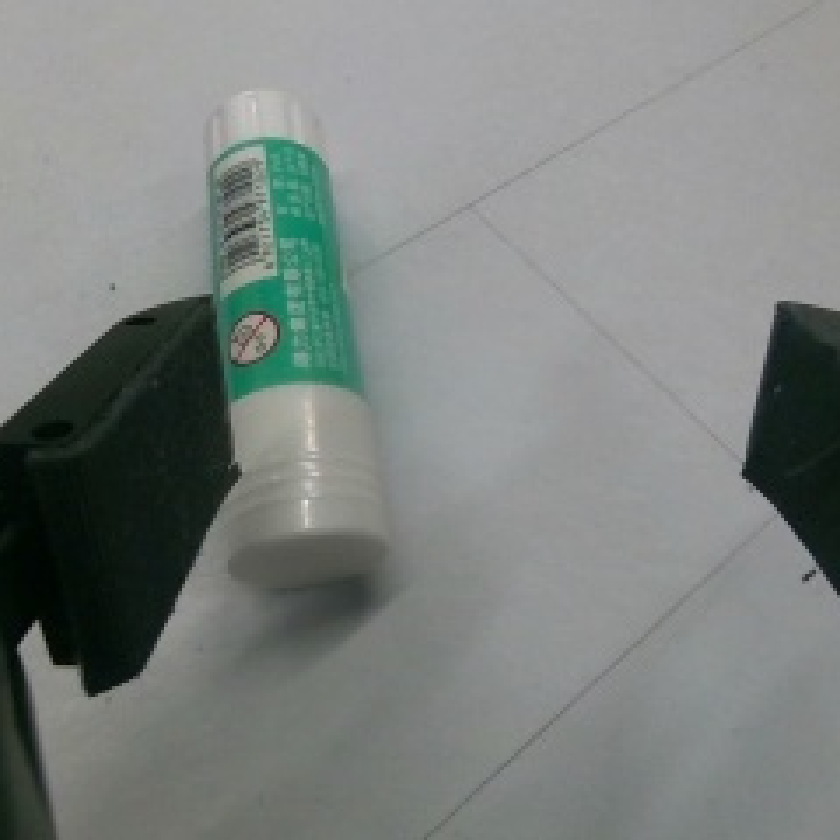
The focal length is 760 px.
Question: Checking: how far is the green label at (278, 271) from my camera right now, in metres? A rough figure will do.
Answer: Its depth is about 0.13 m.

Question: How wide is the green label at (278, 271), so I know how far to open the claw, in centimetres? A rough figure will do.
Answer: Around 2 cm, I'd say.

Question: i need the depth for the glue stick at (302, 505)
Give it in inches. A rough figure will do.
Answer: 4 in, roughly.

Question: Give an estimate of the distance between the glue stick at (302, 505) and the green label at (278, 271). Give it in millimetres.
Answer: Roughly 43 mm in a straight line.

